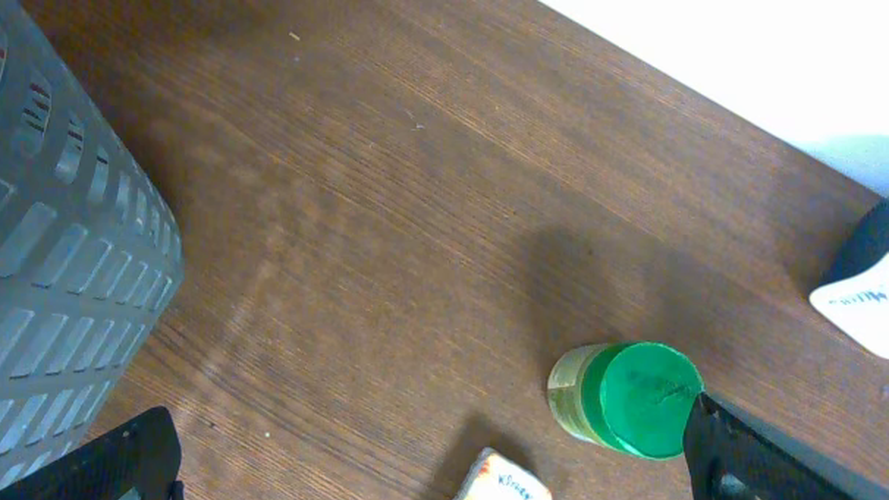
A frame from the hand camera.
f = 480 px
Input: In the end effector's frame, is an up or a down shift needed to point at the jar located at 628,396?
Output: Down.
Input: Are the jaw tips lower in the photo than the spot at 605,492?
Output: No.
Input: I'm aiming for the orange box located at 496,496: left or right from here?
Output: Right.
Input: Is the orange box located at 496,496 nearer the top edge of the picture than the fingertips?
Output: No.
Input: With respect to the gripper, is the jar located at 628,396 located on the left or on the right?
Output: Right.
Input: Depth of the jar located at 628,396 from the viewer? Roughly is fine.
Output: 27 centimeters.
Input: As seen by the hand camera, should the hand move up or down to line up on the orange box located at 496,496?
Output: Down.
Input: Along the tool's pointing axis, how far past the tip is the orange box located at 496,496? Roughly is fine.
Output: 14 centimeters.
